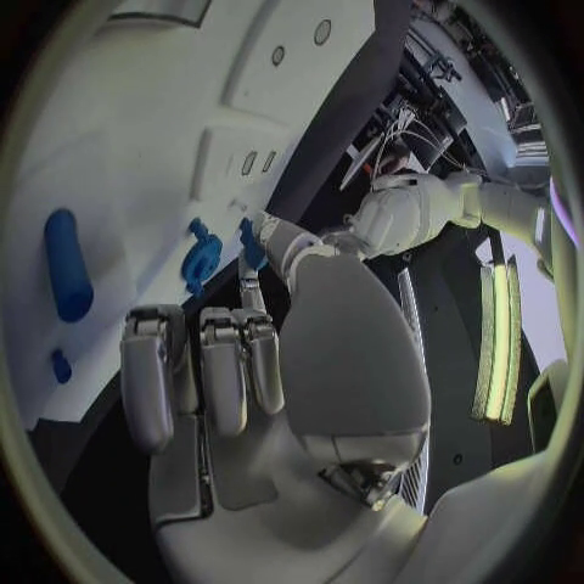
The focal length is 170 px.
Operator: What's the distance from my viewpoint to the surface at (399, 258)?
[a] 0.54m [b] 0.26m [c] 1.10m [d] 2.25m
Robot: [d]
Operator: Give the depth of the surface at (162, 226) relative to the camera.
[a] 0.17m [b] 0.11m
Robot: [b]
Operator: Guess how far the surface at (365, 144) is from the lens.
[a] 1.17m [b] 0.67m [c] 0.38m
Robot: [a]
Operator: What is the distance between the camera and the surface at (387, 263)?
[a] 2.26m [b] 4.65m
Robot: [a]
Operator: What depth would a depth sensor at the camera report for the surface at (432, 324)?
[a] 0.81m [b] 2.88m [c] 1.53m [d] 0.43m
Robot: [c]
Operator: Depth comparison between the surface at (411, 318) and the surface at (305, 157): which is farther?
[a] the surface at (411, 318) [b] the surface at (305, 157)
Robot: [a]
